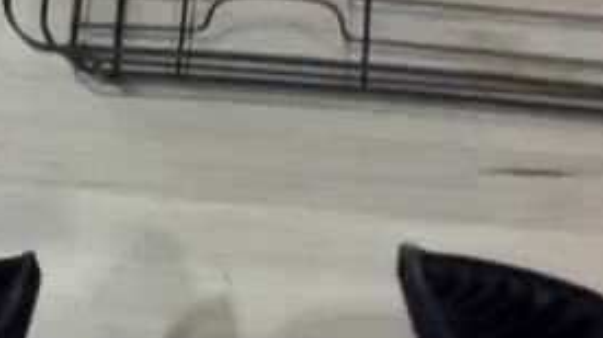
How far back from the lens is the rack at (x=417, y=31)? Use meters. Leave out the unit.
0.506
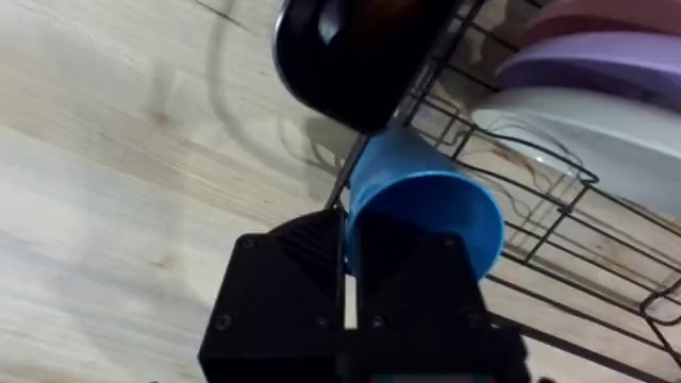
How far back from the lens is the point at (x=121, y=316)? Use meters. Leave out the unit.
0.355
